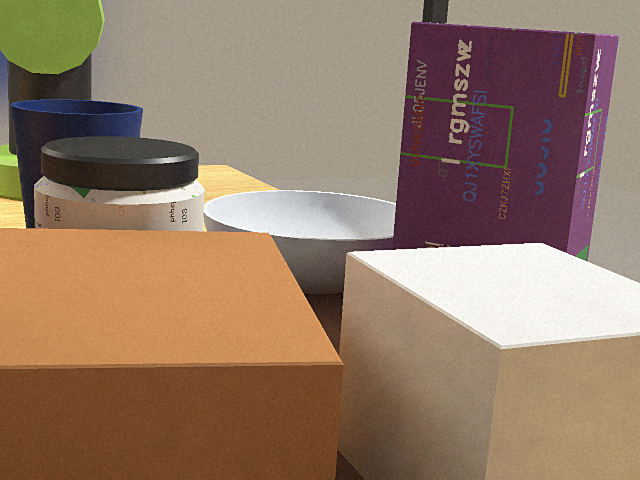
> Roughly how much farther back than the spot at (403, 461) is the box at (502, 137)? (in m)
About 0.146 m
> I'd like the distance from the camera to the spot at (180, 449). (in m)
About 0.269 m
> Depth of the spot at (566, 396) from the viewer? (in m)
About 0.274 m
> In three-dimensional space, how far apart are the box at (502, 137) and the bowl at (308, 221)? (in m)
About 0.226 m
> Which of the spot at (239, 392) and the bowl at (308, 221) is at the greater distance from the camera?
The bowl at (308, 221)
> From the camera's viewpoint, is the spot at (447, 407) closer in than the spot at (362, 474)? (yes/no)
Yes
